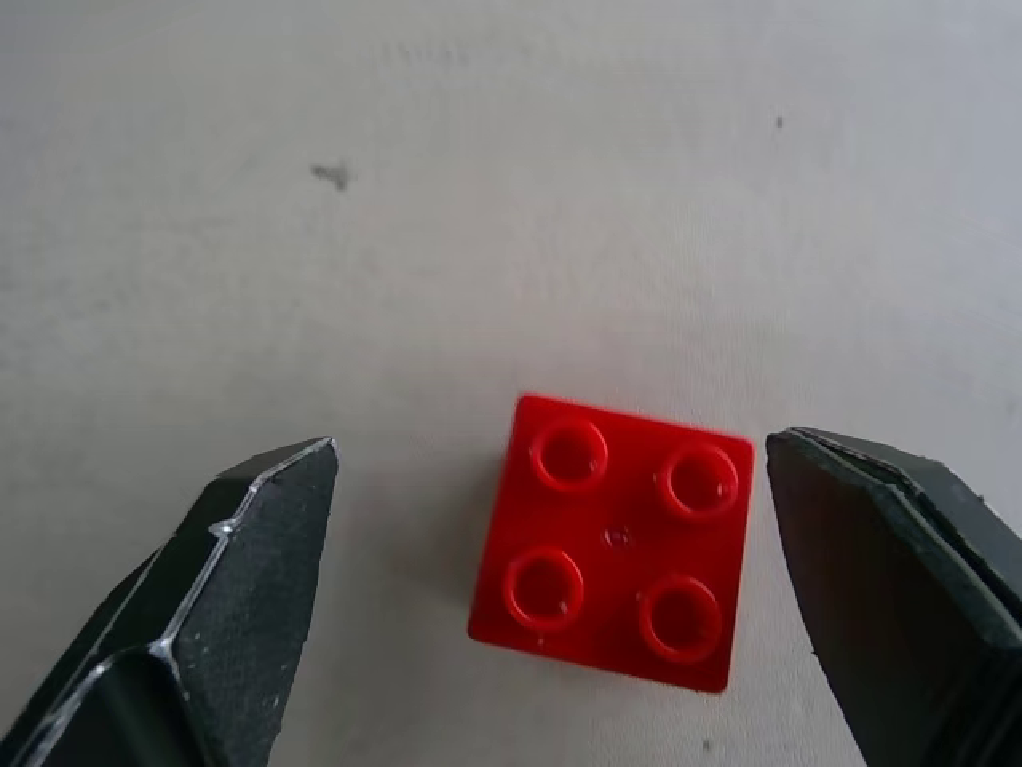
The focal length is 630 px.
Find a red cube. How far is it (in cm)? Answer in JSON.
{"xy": [612, 568], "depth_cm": 8.3}
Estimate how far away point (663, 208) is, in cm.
13.5
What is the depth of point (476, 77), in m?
0.146
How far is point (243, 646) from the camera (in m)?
0.068
